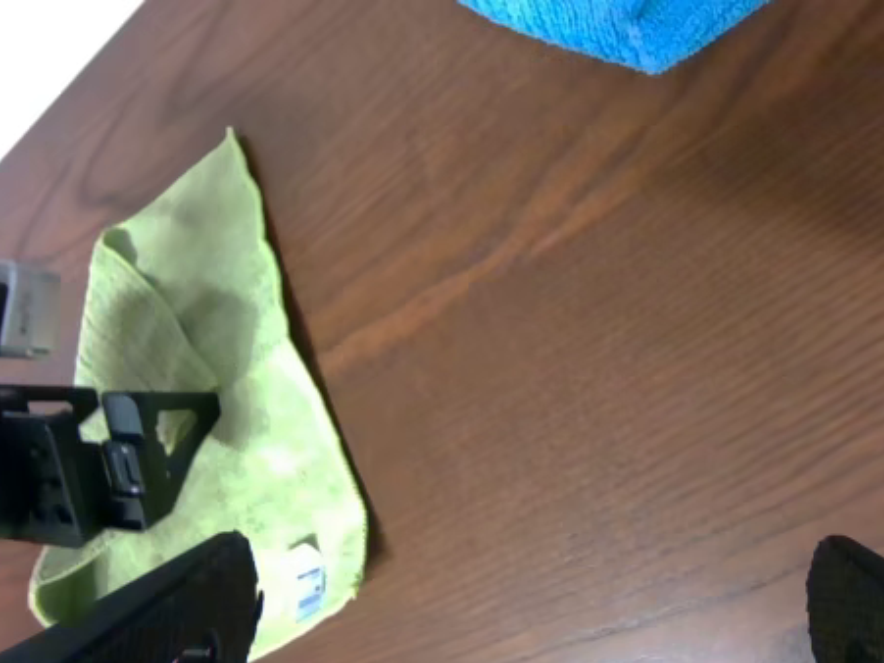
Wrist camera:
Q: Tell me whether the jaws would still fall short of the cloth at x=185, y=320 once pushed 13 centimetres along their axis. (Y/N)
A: Y
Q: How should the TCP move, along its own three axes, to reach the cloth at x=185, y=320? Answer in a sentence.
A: The TCP reaches the cloth at x=185, y=320 after a tool-frame translation of 21 centimetres to the left, 8 centimetres down and 29 centimetres forward.
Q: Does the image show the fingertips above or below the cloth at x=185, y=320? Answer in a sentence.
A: In the image, the fingertips are below the cloth at x=185, y=320.
